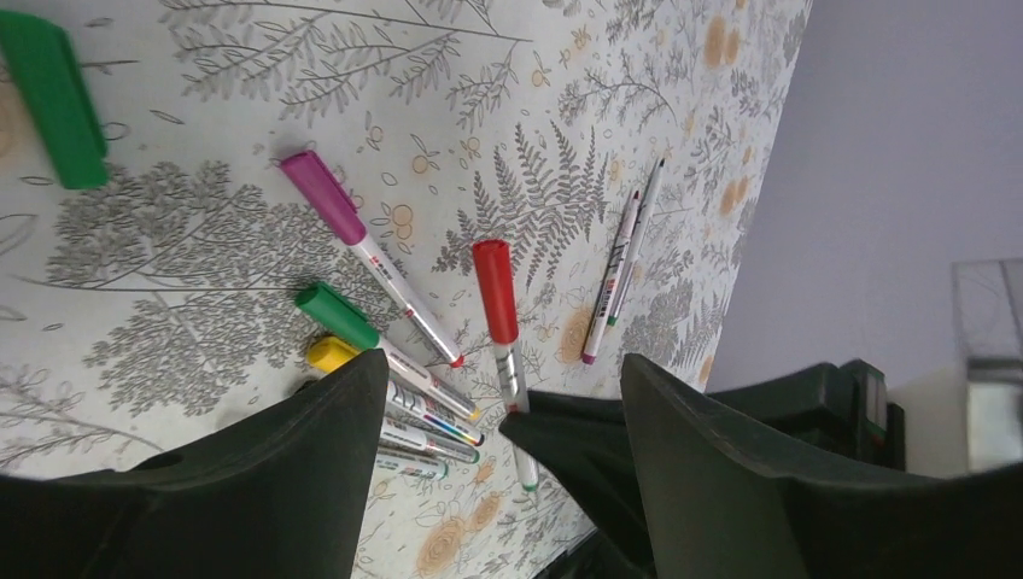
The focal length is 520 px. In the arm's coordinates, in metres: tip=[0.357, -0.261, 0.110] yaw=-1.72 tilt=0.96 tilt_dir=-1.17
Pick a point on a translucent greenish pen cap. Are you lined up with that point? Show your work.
Translucent greenish pen cap: at (40, 59)
Going straight down, the gripper lands at: (312, 275)
Error right in the picture: about -0.064 m
Error up in the picture: about 0.078 m
Picture right, in the arm's axes = (cos(yaw), sin(yaw)) = (cos(-1.72), sin(-1.72)) = (-0.149, -0.989)
Picture up, in the arm's axes = (-sin(yaw), cos(yaw)) = (0.989, -0.149)
Move = error right * picture right + error up * picture up = -0.064 * (-0.149, -0.989) + 0.078 * (0.989, -0.149) = (0.087, 0.052) m
Target = tip + move = (0.357, -0.261) + (0.087, 0.052) = (0.444, -0.209) m
Length of the move = sqrt(0.087^2 + 0.052^2) = 0.101 m
Lined up (within 0.02 m)? 0.101 >= 0.02, so no
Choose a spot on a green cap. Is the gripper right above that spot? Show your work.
Green cap: at (321, 302)
Going straight down, the gripper lands at: (312, 275)
Error right in the picture: about -0.004 m
Error up in the picture: about -0.008 m
Picture right, in the arm's axes = (cos(yaw), sin(yaw)) = (cos(-1.72), sin(-1.72)) = (-0.149, -0.989)
Picture up, in the arm's axes = (-sin(yaw), cos(yaw)) = (0.989, -0.149)
Move = error right * picture right + error up * picture up = -0.004 * (-0.149, -0.989) + (-0.008) * (0.989, -0.149) = (-0.007, 0.005) m
Target = tip + move = (0.357, -0.261) + (-0.007, 0.005) = (0.350, -0.256) m
Length of the move = sqrt((-0.007)^2 + 0.005^2) = 0.009 m
Lined up (within 0.02 m)? 0.009 < 0.02, so yes
